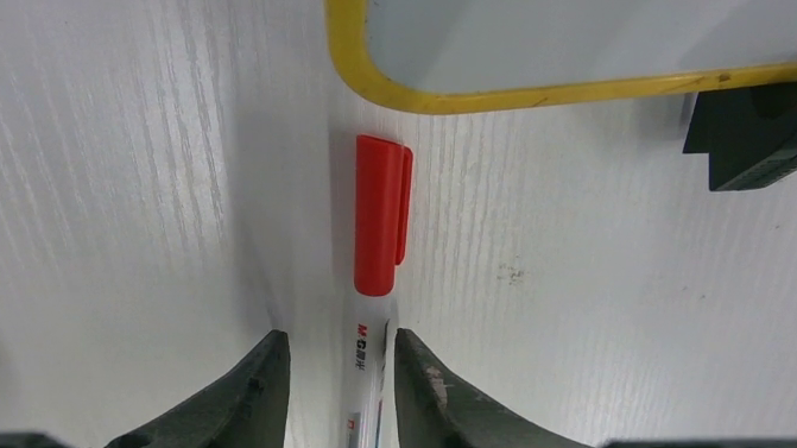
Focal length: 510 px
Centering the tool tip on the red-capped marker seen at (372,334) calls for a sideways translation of 1.0 centimetres right.
